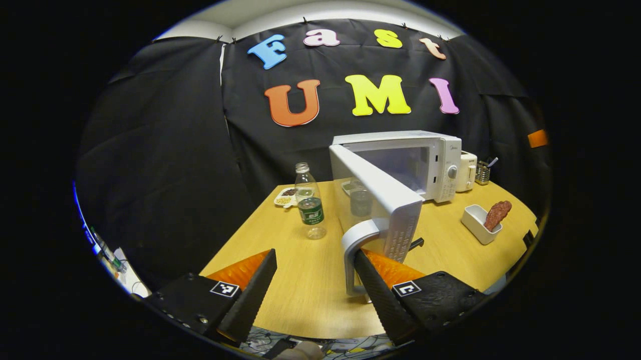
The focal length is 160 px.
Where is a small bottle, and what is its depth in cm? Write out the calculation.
Pixel: (308, 193)
Edge pixels: (297, 203), (320, 198)
Apparent size = √((320 - 297)² + (203 - 198)²) = 24 px
Physical size ≈ 5.5 cm
Depth = focal length × physical size / apparent size = 160 × 5.5 / 24 = 36.7 cm
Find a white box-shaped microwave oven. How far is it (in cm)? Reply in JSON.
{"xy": [414, 154], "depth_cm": 46.5}
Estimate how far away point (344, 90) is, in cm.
69.2
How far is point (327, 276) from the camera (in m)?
0.263
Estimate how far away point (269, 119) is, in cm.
74.6
